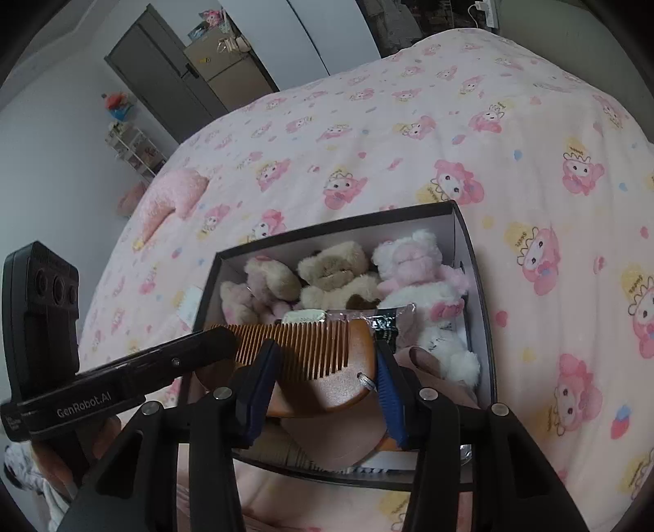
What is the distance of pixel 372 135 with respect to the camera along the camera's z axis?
43.8 centimetres

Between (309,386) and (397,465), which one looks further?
(397,465)

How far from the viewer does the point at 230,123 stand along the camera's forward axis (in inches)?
33.22

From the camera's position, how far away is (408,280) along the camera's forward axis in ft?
0.683

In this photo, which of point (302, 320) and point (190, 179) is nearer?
point (302, 320)

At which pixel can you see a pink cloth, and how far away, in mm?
(327, 433), 162 mm

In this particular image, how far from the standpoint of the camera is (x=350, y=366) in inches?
4.40

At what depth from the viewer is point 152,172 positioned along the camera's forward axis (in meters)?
1.891

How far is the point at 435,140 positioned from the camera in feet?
1.128

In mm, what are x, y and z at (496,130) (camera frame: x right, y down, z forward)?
(253, -218, 254)

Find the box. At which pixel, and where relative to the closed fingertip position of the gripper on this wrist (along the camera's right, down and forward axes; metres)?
(466,247), offset (0.122, -0.065, 0.062)

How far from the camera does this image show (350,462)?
0.147m

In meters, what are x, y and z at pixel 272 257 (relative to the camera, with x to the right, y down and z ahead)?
(-0.062, -0.027, 0.298)

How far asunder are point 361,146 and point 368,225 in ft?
0.894

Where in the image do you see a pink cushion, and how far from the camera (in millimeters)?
[171, 200], 629 millimeters

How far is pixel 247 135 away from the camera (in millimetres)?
718

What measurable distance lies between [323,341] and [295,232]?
0.173m

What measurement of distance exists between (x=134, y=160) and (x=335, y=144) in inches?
94.30

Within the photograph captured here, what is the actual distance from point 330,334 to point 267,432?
127 mm

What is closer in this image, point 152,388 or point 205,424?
point 205,424
